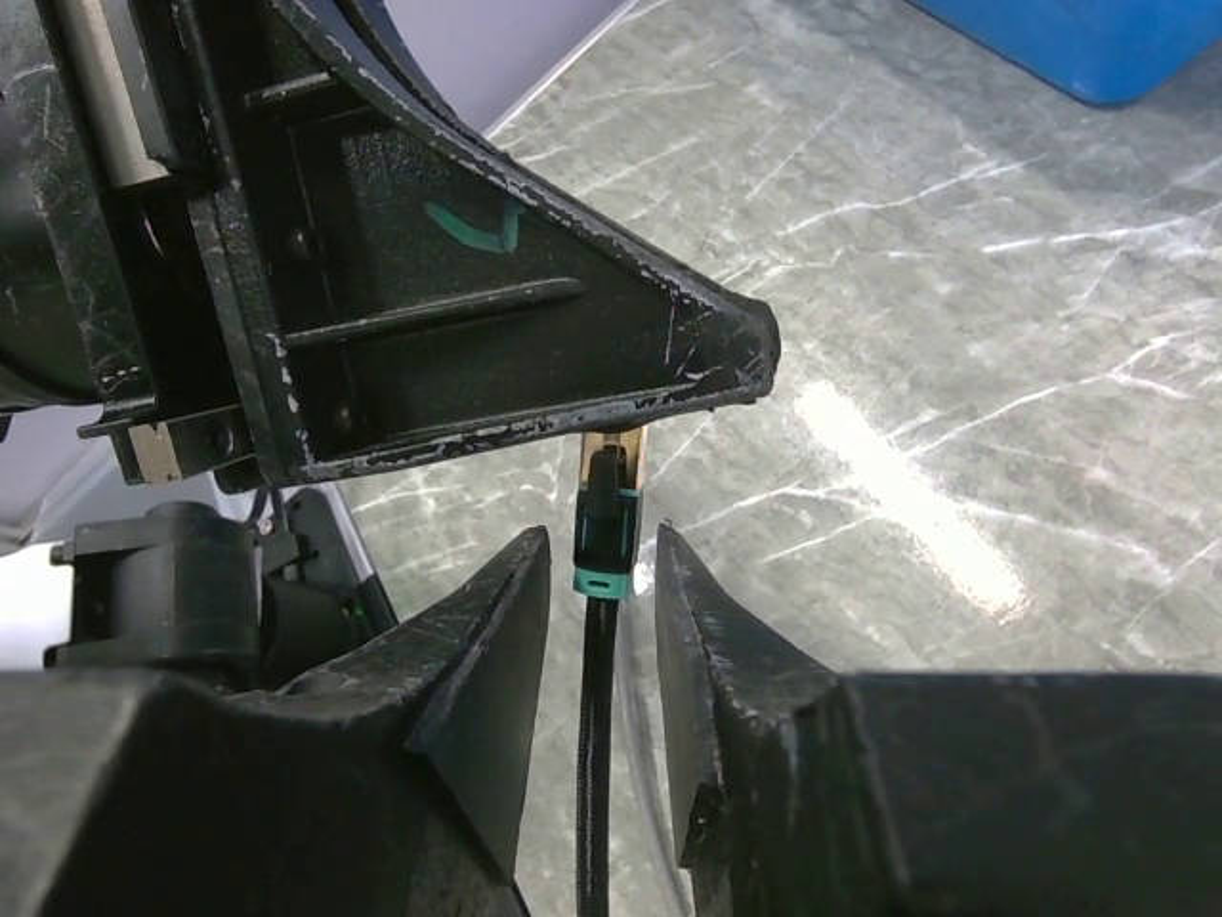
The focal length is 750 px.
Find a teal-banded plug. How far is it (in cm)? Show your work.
Location: (613, 457)
Opposite edges: (577, 512), (642, 514)
Size in pixels = sqrt((642 - 577)^2 + (514 - 512)^2) = 65 px
Physical size: about 1.2 cm
Depth = focal length * physical size / size in pixels = 750 * 1.2 / 65 = 13.8 cm
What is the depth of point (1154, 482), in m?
0.301
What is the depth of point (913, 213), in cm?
38.0
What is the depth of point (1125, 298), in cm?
32.7
